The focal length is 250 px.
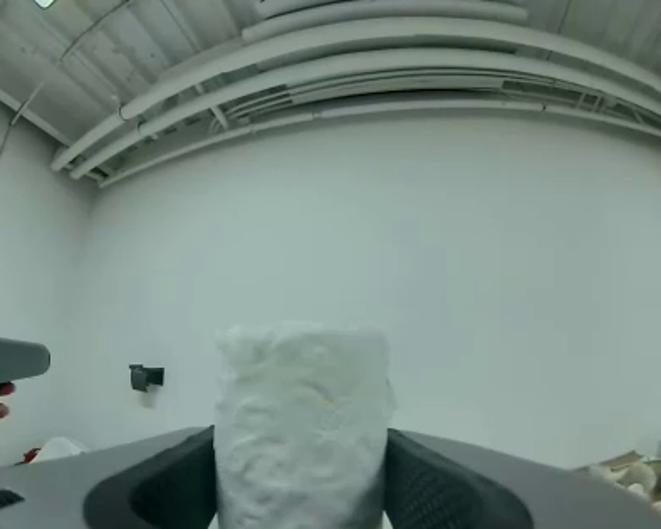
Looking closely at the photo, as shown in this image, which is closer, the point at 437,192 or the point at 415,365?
the point at 415,365

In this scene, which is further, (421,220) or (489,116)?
(489,116)

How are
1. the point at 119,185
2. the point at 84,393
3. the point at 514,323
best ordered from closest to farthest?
the point at 514,323 → the point at 84,393 → the point at 119,185

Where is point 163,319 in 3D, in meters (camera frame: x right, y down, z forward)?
(-0.912, 0.282, 1.194)

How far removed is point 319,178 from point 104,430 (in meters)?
2.008

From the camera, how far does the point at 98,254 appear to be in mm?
1480

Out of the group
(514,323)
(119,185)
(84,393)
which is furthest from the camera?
(119,185)

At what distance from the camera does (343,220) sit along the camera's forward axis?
1.211 metres

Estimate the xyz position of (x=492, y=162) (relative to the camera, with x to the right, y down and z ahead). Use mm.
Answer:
(847, -555, 1209)

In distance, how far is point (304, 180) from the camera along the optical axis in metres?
1.330

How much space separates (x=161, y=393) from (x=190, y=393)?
7.89 inches

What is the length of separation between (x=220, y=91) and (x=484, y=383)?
1894 mm

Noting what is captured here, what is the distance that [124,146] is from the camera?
135.7 cm

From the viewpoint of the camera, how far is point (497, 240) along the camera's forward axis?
1067mm

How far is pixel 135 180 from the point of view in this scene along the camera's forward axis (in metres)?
1.645

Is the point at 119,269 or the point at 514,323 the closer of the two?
the point at 514,323

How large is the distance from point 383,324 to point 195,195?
1.321 meters

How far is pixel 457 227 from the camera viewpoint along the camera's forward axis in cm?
111.5

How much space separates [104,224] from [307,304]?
1792 mm

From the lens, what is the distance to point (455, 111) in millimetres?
1359

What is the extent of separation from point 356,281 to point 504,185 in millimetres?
902

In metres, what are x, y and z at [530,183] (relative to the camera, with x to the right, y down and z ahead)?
(1.033, -0.444, 1.137)

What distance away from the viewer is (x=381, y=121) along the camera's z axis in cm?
139.8
